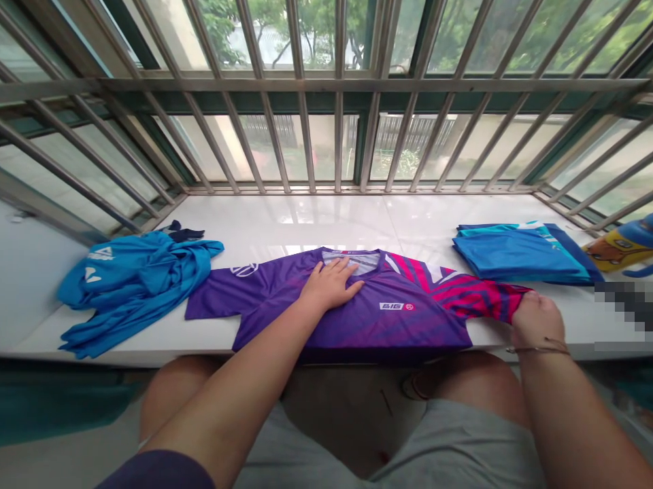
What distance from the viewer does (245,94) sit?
0.567 meters

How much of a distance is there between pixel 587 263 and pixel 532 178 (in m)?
0.584

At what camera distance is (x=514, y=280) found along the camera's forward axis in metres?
0.489

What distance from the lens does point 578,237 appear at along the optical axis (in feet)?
2.127

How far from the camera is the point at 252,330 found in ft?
1.496

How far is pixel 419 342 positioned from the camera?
421mm

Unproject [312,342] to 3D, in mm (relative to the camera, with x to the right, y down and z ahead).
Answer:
(-26, 258, 435)

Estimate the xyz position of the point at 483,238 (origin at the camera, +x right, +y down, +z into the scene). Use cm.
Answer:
(42.2, -2.0, 54.4)

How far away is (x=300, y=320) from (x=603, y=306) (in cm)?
82.4

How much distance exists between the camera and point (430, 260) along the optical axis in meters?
0.577

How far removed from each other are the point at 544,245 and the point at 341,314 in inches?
21.42

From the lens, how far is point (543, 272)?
1.510ft

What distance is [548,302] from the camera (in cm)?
38.2

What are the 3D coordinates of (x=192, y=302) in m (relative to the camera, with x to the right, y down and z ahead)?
(-0.305, 0.174, 0.508)

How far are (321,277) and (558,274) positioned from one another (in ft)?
1.775

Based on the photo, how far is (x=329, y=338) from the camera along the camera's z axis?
0.436 m

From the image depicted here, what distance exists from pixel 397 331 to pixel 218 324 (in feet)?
1.233
